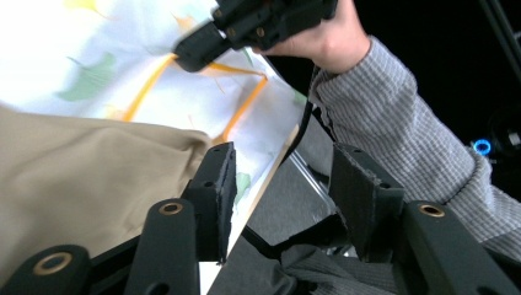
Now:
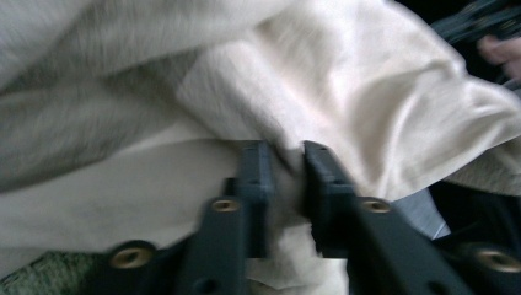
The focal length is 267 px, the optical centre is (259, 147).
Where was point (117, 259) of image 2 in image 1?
on the gripper
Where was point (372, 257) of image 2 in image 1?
on the gripper
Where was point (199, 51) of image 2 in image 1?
out of view
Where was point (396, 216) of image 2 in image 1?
on the gripper
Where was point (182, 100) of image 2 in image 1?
out of view
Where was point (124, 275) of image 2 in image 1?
on the gripper
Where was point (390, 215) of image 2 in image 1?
on the gripper
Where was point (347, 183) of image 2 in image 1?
on the gripper
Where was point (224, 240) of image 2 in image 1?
on the gripper
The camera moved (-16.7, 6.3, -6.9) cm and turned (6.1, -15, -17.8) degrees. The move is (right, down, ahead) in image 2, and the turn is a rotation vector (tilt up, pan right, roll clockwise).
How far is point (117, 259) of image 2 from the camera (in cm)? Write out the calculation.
In image 1: it moves with the camera, so can't triangulate
Estimated depth ≈ 5.8 cm
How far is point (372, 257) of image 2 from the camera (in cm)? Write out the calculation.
In image 1: it moves with the camera, so can't triangulate
Estimated depth ≈ 5.7 cm
